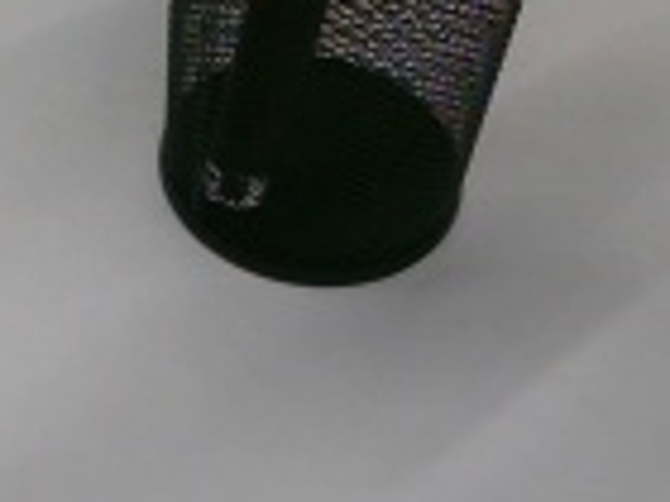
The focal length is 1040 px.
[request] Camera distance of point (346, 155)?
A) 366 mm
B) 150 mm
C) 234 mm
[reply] C
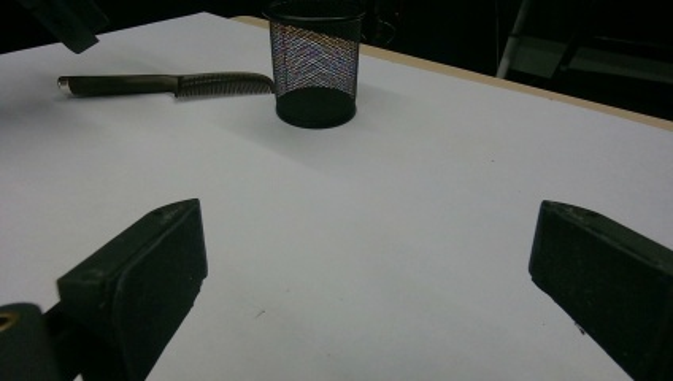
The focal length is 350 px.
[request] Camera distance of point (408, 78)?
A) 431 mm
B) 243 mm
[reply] A
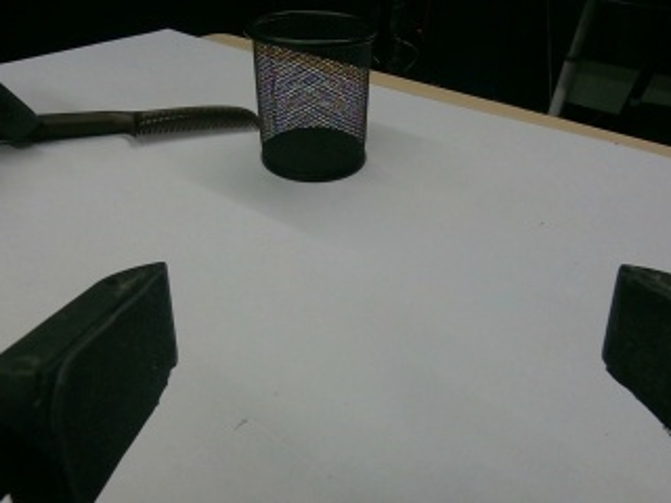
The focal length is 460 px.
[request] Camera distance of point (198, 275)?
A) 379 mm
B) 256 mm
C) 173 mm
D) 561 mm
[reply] B
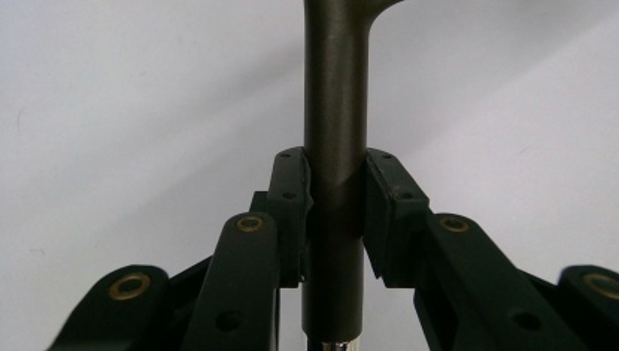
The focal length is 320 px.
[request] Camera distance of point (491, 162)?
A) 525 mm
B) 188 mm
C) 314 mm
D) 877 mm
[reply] B
